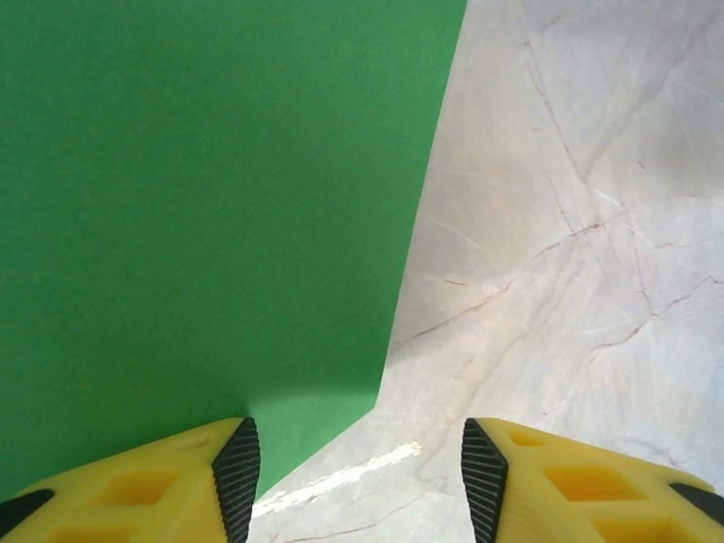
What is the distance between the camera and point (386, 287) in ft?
0.327

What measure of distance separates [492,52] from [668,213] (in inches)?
3.72

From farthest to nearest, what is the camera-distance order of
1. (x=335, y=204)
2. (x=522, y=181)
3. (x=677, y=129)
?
1. (x=677, y=129)
2. (x=522, y=181)
3. (x=335, y=204)

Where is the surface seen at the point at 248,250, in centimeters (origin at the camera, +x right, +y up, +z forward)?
(-2.0, 0.4, 8.2)

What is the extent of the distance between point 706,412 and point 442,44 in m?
0.229

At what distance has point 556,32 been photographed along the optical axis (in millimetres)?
101

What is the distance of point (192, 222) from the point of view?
2.99 inches

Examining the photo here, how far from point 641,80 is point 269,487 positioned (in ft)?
0.467

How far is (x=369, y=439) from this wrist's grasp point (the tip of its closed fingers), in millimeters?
20

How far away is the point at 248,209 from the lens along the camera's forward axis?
0.080 meters

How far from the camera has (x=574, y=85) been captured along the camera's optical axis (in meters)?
0.109

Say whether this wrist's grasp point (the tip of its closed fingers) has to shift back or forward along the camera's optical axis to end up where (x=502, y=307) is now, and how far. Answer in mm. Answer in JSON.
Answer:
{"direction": "forward", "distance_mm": 27}

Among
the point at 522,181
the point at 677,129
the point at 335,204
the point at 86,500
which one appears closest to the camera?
the point at 86,500

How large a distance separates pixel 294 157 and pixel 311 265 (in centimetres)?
2.1

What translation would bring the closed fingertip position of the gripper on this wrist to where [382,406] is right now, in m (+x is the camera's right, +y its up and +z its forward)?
(0.006, 0.002, 0.017)

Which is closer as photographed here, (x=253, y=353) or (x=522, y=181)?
(x=253, y=353)

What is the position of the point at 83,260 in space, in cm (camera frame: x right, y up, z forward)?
(-4.3, 0.2, 7.0)

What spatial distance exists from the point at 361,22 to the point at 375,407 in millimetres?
84

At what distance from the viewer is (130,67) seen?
65 mm

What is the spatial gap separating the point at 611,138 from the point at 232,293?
0.357ft

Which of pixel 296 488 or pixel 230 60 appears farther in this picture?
pixel 296 488

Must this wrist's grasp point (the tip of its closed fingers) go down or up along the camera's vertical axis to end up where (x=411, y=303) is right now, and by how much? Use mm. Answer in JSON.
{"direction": "up", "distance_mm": 28}

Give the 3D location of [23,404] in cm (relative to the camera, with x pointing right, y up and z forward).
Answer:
(-5.4, -2.1, 7.1)

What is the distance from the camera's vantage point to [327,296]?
9.3 cm

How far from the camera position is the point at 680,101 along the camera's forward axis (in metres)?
0.131

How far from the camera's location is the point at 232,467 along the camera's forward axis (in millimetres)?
77

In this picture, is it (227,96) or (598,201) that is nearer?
(227,96)
